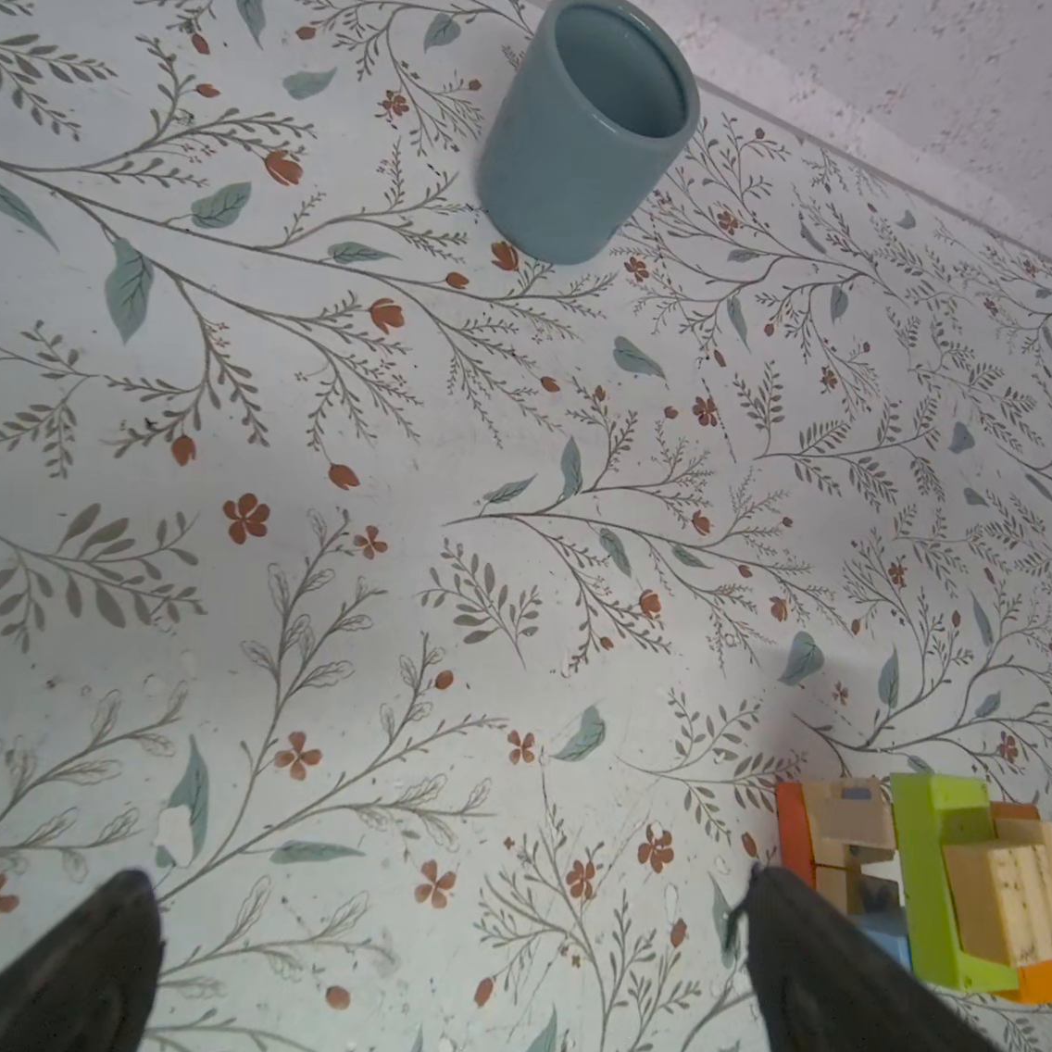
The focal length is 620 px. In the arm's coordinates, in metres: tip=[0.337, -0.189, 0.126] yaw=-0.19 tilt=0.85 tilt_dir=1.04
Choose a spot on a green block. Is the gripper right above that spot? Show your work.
Green block: pixel (941, 812)
Spot straight below the gripper: (317, 838)
Error right in the picture ≈ 0.194 m
Error up in the picture ≈ 0.005 m
Picture right, in the arm's axes = (cos(yaw), sin(yaw)) = (cos(-0.19), sin(-0.19)) = (0.982, -0.189)
Picture up, in the arm's axes = (-sin(yaw), cos(yaw)) = (0.189, 0.982)
Move = error right × picture right + error up × picture up = 0.194 × (0.982, -0.189) + 0.005 × (0.189, 0.982) = (0.191, -0.032) m
New position = tip + move = (0.337, -0.189) + (0.191, -0.032) = (0.528, -0.221) m
Length of the move = √(0.191² + (-0.032)²) = 0.194 m
Lined up (within 0.02 m)? 0.194 ≥ 0.02, so no
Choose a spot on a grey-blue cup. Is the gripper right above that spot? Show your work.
Grey-blue cup: pixel (595, 125)
Spot straight below the gripper: (317, 838)
Error right in the picture ≈ 0.079 m
Error up in the picture ≈ 0.240 m
Picture right, in the arm's axes = (cos(yaw), sin(yaw)) = (cos(-0.19), sin(-0.19)) = (0.982, -0.189)
Picture up, in the arm's axes = (-sin(yaw), cos(yaw)) = (0.189, 0.982)
Move = error right × picture right + error up × picture up = 0.079 × (0.982, -0.189) + 0.240 × (0.189, 0.982) = (0.123, 0.221) m
New position = tip + move = (0.337, -0.189) + (0.123, 0.221) = (0.460, 0.032) m
Length of the move = √(0.123² + 0.221²) = 0.253 m
Lined up (within 0.02 m)? 0.253 ≥ 0.02, so no
